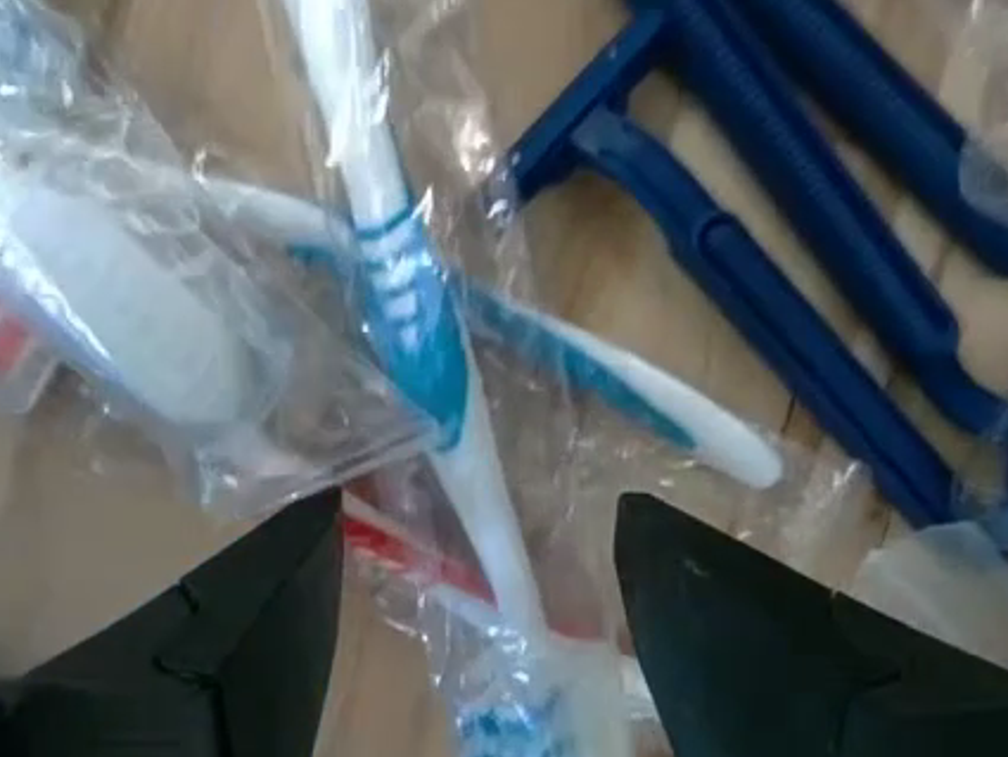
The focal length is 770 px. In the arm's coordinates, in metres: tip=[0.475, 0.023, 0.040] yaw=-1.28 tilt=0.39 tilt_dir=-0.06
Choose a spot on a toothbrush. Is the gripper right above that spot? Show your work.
Toothbrush: pixel (110, 304)
Where the gripper would land: (472, 532)
Gap right in the picture ≈ -0.048 m
Gap up in the picture ≈ 0.031 m
Picture right, in the arm's axes = (cos(yaw), sin(yaw)) = (cos(-1.28), sin(-1.28)) = (0.287, -0.958)
Picture up, in the arm's axes = (-sin(yaw), cos(yaw)) = (0.958, 0.287)
Move = gap right · picture right + gap up · picture up = -0.048 · (0.287, -0.958) + 0.031 · (0.958, 0.287) = (0.016, 0.055) m
Goal = tip + move = (0.475, 0.023) + (0.016, 0.055) = (0.491, 0.078) m
Distance to move = √(0.016² + 0.055²) = 0.057 m
Lined up (within 0.02 m)? 0.057 ≥ 0.02, so no
